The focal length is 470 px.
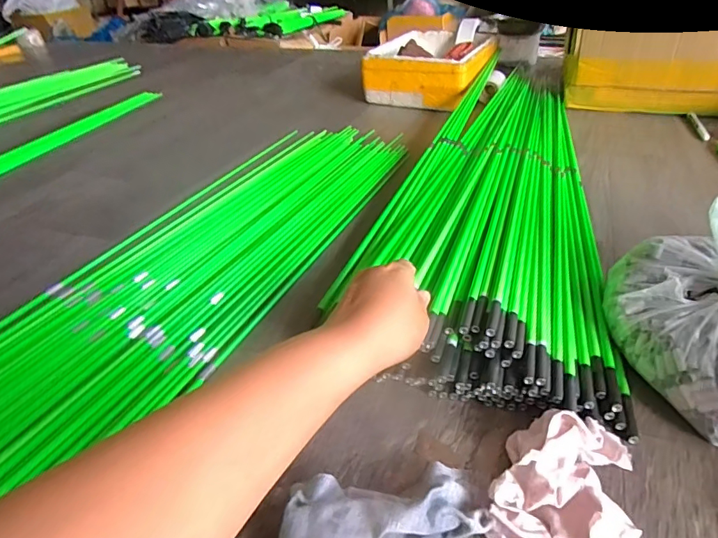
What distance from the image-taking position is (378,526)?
0.281 metres

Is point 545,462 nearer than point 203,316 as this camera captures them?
Yes

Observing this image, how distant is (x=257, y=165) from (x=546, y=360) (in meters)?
0.585

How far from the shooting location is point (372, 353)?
28.5 centimetres

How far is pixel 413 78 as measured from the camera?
0.943m

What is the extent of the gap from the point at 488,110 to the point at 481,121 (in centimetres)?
5.5

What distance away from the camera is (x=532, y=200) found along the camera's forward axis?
22.29 inches

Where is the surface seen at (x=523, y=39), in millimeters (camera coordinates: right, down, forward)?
(414, -576, 1148)

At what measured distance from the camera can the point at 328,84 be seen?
120.1 cm

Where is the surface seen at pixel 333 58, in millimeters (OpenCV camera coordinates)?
(-69, -603, 1359)

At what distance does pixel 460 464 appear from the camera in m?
0.342

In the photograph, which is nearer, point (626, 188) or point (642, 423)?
point (642, 423)

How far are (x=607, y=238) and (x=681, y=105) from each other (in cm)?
47.3

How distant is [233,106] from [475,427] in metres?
0.919

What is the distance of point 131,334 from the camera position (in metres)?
0.479

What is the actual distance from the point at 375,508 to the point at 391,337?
104 millimetres

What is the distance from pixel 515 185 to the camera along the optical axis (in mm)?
585

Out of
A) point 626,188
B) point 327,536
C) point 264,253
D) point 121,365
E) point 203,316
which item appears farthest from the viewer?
point 626,188

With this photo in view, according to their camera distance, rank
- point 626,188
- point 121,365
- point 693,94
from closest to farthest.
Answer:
point 121,365
point 626,188
point 693,94

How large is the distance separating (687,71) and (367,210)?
64.3cm

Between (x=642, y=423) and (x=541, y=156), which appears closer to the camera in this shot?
(x=642, y=423)

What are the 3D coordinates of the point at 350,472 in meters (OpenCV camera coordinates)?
(-0.006, 0.150, 0.349)

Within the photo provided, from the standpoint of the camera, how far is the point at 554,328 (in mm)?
400
